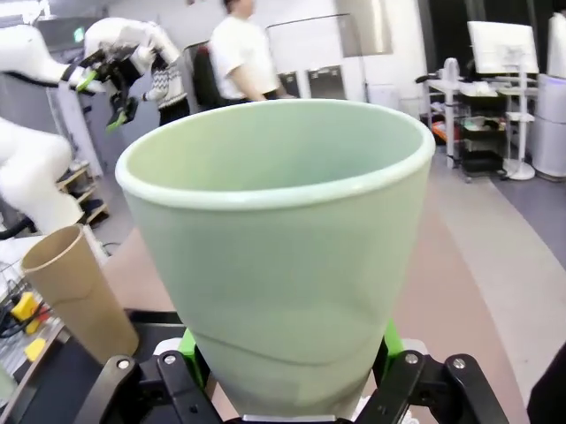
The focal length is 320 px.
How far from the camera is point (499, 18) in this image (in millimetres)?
2806

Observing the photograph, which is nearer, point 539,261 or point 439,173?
point 539,261

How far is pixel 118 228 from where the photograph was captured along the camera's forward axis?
2.810 metres

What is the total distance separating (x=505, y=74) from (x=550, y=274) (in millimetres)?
1927

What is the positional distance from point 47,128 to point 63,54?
5.420ft

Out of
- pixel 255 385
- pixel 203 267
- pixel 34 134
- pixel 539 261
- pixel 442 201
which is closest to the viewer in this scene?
pixel 203 267

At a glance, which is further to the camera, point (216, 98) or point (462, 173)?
point (216, 98)

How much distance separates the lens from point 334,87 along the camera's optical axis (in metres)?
3.594

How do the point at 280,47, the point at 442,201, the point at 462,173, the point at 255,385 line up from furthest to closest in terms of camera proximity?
the point at 280,47 > the point at 462,173 > the point at 442,201 > the point at 255,385

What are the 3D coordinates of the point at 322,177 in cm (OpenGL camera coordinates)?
(1.4, 1.7, -11.8)

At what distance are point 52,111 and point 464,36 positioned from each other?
16.164ft

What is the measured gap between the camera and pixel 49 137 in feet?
1.905

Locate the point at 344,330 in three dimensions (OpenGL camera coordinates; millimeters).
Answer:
(15, -27, -75)

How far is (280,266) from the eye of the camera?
5.9cm

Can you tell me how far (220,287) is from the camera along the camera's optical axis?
64 millimetres

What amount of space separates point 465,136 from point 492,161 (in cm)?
32.9

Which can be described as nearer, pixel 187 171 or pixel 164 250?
pixel 164 250

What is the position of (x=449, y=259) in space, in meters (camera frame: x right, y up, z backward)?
(0.213, -0.047, -0.373)

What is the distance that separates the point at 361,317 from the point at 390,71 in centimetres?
401.6

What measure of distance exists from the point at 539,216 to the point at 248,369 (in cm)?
233.1

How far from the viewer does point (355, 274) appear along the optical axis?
0.065m

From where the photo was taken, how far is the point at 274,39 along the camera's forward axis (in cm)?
333.8

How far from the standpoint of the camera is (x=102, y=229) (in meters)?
2.860
